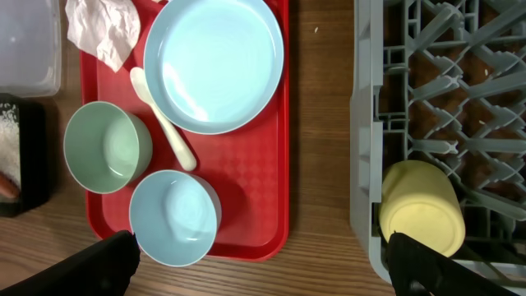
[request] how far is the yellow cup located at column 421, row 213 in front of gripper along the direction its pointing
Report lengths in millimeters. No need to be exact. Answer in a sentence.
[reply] The yellow cup located at column 421, row 213 is 91 millimetres ahead.
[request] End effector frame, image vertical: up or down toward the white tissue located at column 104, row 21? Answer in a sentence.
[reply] Camera frame says up.
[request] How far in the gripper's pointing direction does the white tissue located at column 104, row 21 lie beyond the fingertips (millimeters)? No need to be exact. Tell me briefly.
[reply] 318 millimetres from the fingertips.
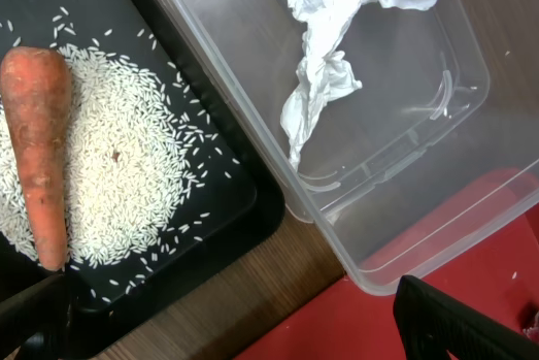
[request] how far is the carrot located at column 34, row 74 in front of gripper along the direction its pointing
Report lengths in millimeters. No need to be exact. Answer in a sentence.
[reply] The carrot located at column 34, row 74 is 119 millimetres ahead.
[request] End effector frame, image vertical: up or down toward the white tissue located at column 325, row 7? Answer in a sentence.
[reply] Camera frame says up.
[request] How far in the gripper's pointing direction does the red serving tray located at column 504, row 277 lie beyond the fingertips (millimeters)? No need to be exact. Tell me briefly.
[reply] 165 millimetres from the fingertips.
